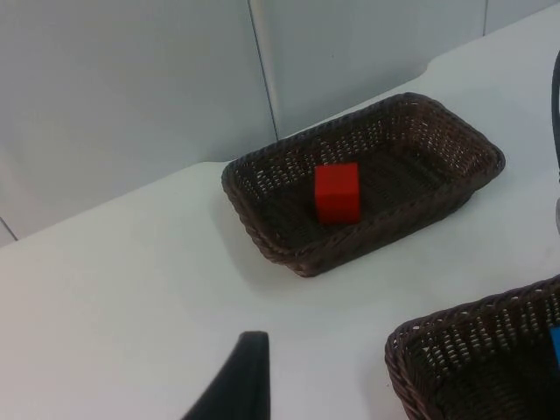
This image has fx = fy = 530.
| the red cube at (339, 193) actual length | 7.1 cm. |
| required jaw opening for the red cube at (339, 193) | 5.0 cm. |
